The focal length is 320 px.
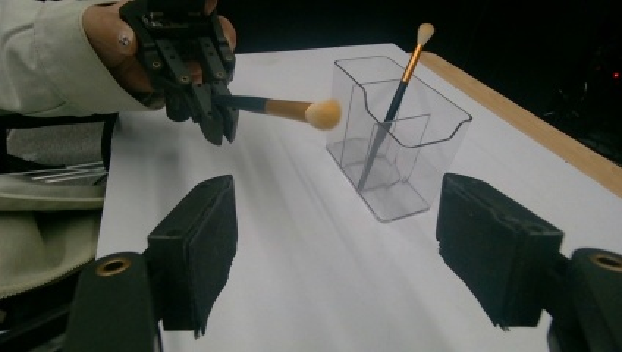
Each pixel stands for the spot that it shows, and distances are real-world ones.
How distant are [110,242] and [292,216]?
0.15m

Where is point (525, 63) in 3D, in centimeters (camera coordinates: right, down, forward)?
(98.7, -51.5, 144.9)

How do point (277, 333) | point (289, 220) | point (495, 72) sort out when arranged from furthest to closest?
point (495, 72), point (289, 220), point (277, 333)

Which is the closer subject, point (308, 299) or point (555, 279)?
point (555, 279)

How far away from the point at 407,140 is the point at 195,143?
9.13 inches

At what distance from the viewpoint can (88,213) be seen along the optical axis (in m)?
0.36

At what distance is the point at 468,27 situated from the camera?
136.7cm

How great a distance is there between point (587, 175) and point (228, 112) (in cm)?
44.5

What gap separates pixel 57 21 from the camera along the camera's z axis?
269 mm

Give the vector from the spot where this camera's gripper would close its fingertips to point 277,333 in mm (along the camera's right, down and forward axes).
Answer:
(-31, 100, 103)

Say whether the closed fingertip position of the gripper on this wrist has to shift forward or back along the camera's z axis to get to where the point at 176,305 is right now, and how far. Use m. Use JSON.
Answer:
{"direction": "back", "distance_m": 0.048}

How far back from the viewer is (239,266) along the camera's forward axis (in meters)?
0.25

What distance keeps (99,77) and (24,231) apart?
0.16 metres

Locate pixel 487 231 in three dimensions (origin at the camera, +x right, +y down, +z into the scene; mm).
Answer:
(42, 13, 75)

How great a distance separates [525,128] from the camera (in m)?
0.48

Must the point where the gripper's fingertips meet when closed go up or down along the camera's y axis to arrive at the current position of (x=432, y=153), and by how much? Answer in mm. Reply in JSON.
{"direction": "up", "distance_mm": 24}

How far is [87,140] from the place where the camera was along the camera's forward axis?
1.46 meters

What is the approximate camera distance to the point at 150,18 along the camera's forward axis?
24.0cm

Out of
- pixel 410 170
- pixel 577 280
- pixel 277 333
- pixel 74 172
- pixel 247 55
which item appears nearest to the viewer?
pixel 577 280

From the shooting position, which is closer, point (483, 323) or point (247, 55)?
point (483, 323)

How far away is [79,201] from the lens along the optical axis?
339 mm

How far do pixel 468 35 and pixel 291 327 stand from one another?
155.3 cm

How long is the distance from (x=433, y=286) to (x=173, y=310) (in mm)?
229

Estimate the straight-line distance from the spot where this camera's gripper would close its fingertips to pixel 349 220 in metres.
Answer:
0.19

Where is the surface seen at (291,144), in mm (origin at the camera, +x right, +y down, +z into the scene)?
(-23, -37, 376)

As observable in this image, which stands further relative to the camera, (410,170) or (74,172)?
(74,172)

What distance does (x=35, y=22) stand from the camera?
0.28 m
